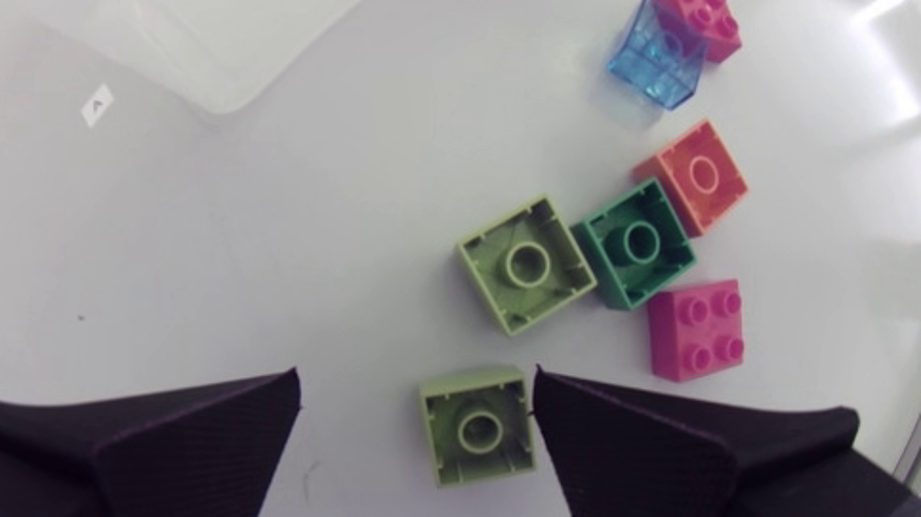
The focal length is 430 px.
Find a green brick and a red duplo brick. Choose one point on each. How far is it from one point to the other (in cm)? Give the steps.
Green brick: at (523, 260), depth ~ 12.7 cm
Red duplo brick: at (693, 168), depth ~ 12.7 cm
Offset in the image plane ~ 7.3 cm
Depth offset = 12.7 - 12.7 = 0.0 cm
Distance = sqrt(offset in the image plane**2 + depth offset**2) = sqrt(7.3**2 + 0.0**2) = 7.3 cm
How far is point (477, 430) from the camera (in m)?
0.124
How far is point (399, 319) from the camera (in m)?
0.144
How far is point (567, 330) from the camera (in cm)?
14.2
